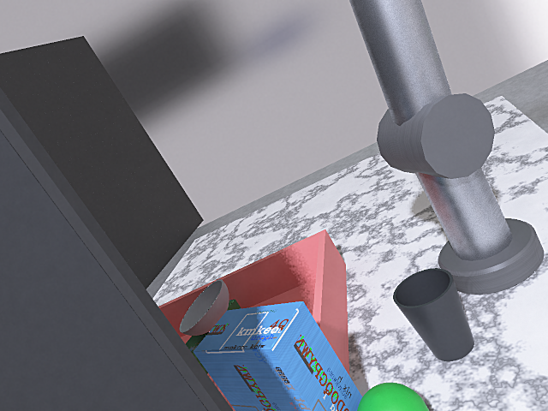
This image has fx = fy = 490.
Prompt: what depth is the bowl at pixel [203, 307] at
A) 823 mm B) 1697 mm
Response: A

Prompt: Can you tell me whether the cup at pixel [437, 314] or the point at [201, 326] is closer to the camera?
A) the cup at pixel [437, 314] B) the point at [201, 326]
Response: A

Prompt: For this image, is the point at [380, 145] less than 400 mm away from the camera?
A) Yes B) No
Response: B

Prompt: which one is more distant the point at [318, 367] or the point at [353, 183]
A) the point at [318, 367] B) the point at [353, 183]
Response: B

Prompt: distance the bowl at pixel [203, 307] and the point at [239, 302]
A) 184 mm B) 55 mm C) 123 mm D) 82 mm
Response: D

